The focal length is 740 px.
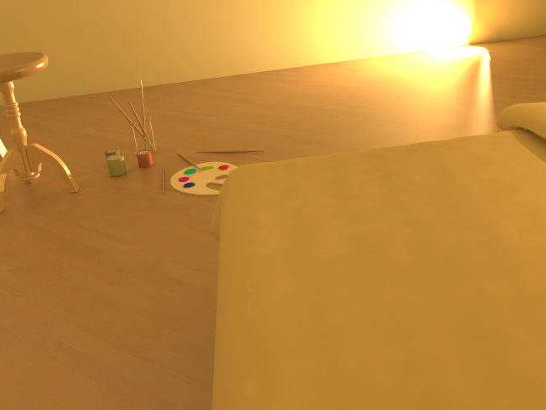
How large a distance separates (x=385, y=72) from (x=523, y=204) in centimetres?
287

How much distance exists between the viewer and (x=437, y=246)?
51.0 inches

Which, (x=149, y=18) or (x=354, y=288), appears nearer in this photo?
(x=354, y=288)

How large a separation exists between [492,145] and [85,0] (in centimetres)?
325

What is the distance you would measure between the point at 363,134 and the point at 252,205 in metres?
1.75

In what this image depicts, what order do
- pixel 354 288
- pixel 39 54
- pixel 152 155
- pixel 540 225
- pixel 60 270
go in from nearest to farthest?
pixel 354 288 < pixel 540 225 < pixel 60 270 < pixel 39 54 < pixel 152 155

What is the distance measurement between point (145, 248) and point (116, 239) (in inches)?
6.0

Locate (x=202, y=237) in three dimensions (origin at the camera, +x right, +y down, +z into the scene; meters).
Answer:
(-0.23, 0.11, 2.45)

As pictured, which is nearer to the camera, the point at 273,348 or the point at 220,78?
the point at 273,348

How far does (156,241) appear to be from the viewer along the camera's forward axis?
8.08 ft

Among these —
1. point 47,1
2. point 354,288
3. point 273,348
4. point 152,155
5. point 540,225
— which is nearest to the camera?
point 273,348

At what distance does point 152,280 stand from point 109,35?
2604 mm

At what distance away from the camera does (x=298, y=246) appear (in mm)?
1361

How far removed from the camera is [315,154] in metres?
3.05

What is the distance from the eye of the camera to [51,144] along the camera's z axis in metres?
3.64

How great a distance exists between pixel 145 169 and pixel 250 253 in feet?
6.13

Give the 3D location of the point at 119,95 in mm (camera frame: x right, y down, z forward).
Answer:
(-920, -655, 4417)

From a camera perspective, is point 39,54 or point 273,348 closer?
point 273,348

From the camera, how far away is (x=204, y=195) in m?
2.78

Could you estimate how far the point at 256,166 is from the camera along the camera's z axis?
5.79 feet

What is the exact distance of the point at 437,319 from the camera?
1.09 meters

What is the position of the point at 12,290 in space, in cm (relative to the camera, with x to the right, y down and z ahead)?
(-80, 26, 227)

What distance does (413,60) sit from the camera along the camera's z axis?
435cm
